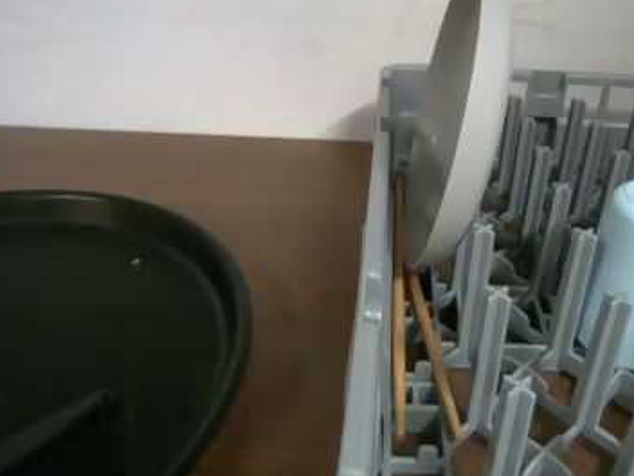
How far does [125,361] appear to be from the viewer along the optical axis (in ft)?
1.18

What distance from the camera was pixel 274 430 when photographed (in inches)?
12.36

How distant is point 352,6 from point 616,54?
27.4 centimetres

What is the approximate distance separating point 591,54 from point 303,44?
0.29 m

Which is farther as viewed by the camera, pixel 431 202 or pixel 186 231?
pixel 186 231

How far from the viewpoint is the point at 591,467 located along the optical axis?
273 millimetres

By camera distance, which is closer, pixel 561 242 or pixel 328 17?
pixel 561 242

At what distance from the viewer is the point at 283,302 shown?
40.1 centimetres

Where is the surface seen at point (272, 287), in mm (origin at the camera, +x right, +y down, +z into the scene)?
(-28, 34, 416)

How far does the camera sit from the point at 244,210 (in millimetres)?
508

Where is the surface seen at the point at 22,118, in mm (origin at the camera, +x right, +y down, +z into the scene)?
(-309, -129, 669)

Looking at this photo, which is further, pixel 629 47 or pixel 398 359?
pixel 629 47

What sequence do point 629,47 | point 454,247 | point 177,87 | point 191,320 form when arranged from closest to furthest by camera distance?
1. point 454,247
2. point 191,320
3. point 629,47
4. point 177,87

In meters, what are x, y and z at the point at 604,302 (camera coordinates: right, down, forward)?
(0.128, 0.029, 0.246)

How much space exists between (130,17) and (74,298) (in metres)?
0.32

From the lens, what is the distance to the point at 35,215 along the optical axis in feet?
1.60

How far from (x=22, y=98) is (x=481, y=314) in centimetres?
55.7

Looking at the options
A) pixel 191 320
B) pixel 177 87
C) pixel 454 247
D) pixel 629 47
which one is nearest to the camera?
pixel 454 247

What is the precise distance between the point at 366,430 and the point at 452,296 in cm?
20.4

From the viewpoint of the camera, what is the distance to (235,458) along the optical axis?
0.30 m

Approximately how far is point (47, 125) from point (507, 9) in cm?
54.4

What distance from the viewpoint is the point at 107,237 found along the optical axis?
1.546 feet

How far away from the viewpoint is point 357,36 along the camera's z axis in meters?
0.58
